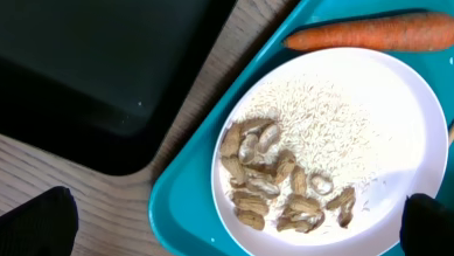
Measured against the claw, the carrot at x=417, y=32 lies right.
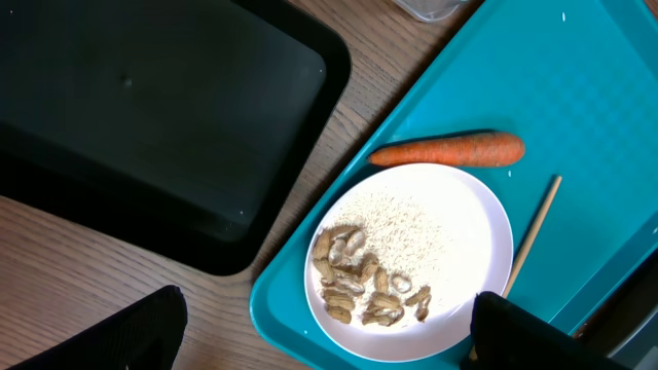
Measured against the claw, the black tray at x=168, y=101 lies left.
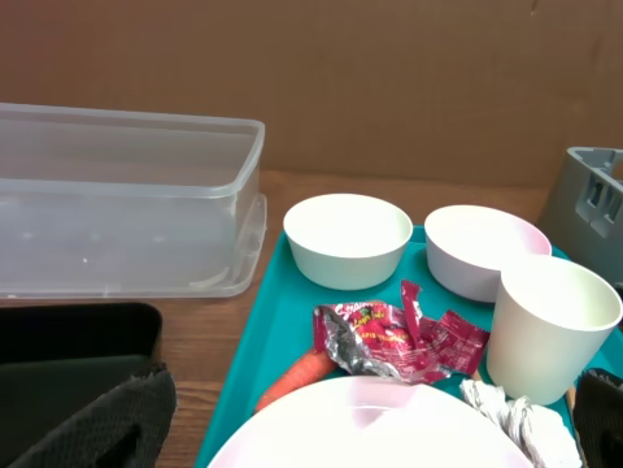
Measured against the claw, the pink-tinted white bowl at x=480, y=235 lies right.
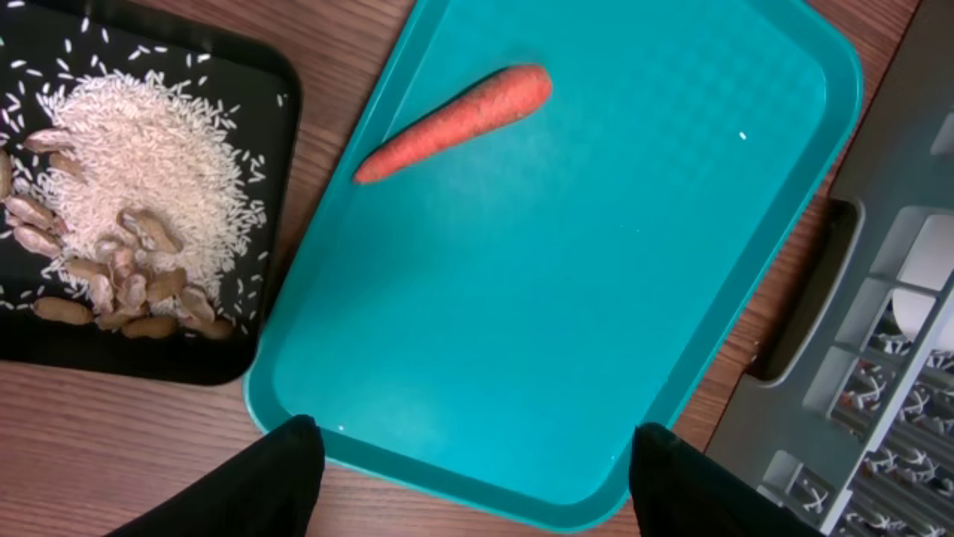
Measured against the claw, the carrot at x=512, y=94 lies right.
